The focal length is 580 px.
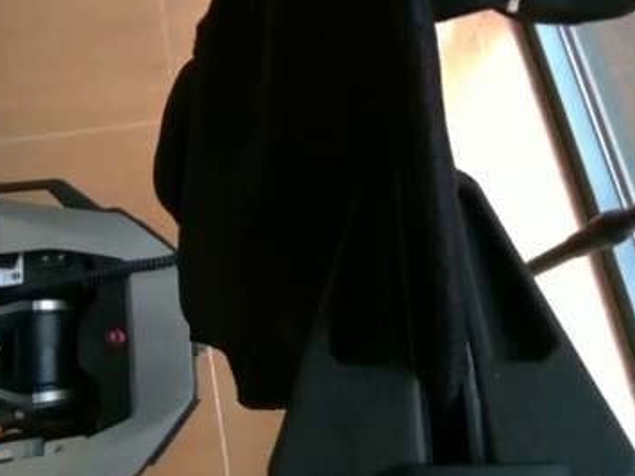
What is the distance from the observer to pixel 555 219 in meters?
1.31

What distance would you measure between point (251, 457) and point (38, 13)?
3.623 feet

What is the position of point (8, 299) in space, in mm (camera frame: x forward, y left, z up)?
(1020, 518, -102)

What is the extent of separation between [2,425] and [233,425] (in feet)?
1.32

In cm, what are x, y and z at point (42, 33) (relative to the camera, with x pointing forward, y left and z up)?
(135.8, 63.3, 47.4)

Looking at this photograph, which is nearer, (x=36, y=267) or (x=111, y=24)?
(x=36, y=267)

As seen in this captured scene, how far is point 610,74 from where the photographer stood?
1.36 meters

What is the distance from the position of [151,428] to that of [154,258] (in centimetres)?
27.1

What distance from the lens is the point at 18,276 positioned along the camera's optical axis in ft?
3.39

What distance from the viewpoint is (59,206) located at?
3.420ft

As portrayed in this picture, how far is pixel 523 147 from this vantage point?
1.35 metres

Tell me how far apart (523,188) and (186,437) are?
911 mm

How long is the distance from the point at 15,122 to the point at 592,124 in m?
1.34

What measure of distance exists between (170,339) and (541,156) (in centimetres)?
93.3

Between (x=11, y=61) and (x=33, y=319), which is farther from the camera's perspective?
(x=11, y=61)

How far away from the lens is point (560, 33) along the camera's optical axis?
140.7 centimetres

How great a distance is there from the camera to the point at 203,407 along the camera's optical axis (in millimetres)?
1203

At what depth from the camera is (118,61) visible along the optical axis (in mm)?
1350

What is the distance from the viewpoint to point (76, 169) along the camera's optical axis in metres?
1.29

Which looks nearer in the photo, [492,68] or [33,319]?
[33,319]

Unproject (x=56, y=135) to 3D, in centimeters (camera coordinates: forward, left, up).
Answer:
(130.5, 57.1, 22.8)
